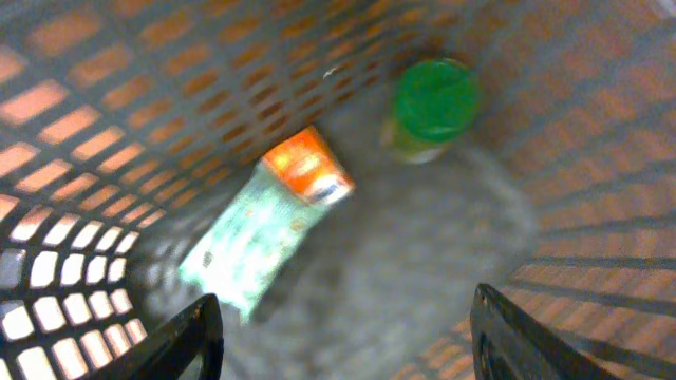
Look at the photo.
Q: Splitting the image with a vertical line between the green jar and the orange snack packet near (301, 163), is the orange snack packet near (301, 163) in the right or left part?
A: Left.
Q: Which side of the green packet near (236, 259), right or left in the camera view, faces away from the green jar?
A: Left.
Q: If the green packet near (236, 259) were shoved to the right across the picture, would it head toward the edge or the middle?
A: The middle.
